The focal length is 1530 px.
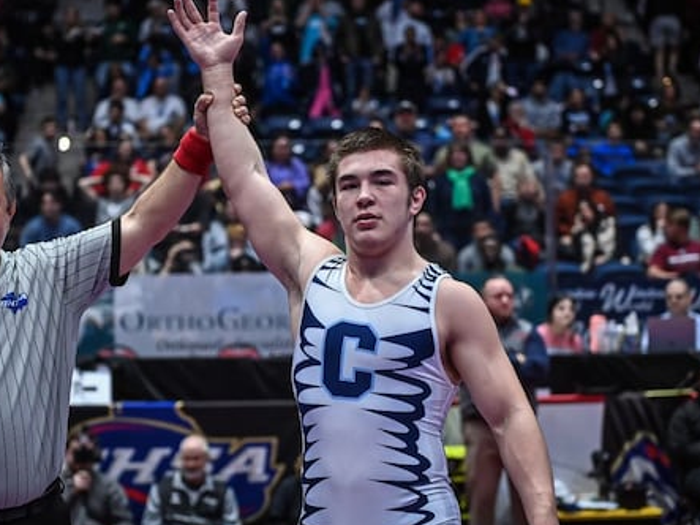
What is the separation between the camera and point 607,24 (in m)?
21.3

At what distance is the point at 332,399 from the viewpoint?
14.8 ft

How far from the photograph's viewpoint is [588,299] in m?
13.4

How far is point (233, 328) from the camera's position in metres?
13.3

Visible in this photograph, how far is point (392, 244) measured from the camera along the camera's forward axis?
464cm

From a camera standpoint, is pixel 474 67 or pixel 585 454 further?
pixel 474 67

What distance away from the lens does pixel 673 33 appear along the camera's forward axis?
22.4 m

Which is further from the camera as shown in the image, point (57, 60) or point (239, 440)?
point (57, 60)

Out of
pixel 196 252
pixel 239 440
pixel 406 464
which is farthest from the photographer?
pixel 196 252

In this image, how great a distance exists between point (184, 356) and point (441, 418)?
8.28 m

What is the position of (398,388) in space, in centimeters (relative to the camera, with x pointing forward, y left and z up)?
(447, -14, -37)

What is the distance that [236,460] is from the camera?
1139 cm

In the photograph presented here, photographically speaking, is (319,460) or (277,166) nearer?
(319,460)

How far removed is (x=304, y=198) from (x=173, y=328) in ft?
5.82

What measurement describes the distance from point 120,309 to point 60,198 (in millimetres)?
1240

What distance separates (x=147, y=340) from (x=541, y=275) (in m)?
3.49

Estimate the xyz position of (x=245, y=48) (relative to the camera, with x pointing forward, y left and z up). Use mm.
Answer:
(20234, 1378, 2828)

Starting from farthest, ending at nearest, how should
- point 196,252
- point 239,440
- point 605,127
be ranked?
1. point 605,127
2. point 196,252
3. point 239,440

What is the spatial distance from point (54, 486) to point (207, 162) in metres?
1.18

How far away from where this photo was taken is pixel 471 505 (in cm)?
1024

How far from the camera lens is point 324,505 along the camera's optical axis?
447 centimetres

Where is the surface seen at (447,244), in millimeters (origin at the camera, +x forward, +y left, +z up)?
(13179, -842, 156)

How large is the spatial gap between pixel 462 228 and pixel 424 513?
372 inches
